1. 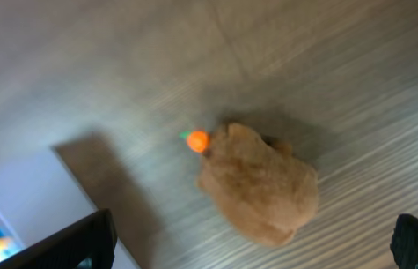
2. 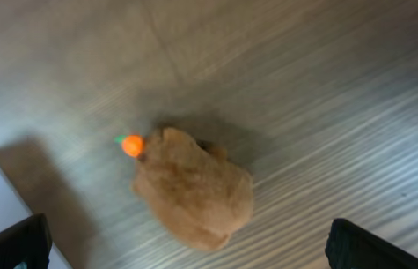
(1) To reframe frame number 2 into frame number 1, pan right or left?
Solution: left
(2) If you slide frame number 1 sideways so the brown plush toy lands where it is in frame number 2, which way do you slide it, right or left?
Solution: left
